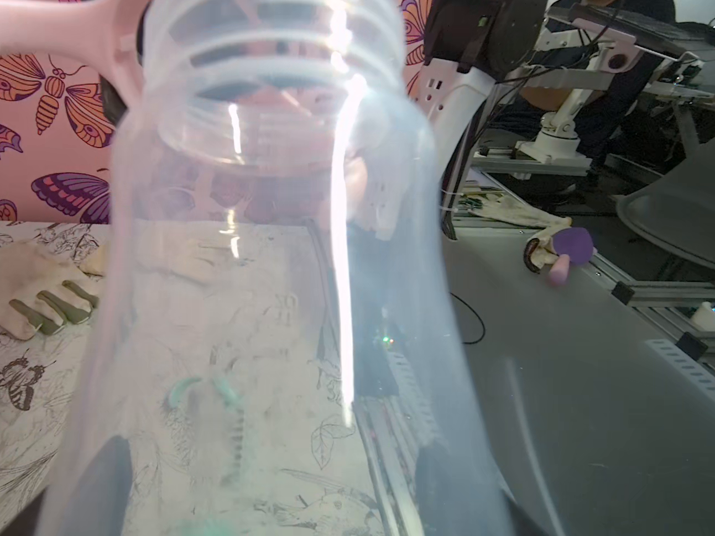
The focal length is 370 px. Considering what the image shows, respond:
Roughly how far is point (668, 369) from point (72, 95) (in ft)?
3.288

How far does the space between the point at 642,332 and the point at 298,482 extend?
764mm

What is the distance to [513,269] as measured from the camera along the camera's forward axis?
79.1 cm

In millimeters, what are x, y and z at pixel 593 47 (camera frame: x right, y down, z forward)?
(345, -316, 637)

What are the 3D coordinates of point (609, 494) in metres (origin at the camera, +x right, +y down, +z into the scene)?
(0.244, 0.212, 0.459)

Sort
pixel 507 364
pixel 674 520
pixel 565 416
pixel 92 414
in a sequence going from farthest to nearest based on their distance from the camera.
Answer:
pixel 507 364 → pixel 565 416 → pixel 674 520 → pixel 92 414

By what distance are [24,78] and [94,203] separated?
233 mm

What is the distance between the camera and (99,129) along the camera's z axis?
0.585m

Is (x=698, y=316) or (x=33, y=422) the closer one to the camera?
(x=33, y=422)

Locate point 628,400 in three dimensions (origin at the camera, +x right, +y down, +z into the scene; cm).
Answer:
(32.9, 15.3, 57.2)

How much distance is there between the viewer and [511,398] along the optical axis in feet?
1.728

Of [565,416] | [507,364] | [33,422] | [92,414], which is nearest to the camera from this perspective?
[92,414]

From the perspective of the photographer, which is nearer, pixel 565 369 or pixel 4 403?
pixel 4 403

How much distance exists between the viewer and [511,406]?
0.516m

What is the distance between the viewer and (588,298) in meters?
0.756

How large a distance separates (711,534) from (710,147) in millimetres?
1153

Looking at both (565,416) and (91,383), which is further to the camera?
(565,416)

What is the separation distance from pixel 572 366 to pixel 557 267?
0.206m

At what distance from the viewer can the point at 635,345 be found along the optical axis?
0.670 metres

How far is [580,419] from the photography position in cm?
52.8

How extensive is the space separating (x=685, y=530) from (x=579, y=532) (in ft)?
0.350

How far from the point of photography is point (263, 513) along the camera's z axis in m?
0.088

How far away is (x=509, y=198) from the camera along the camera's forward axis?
1.040 meters
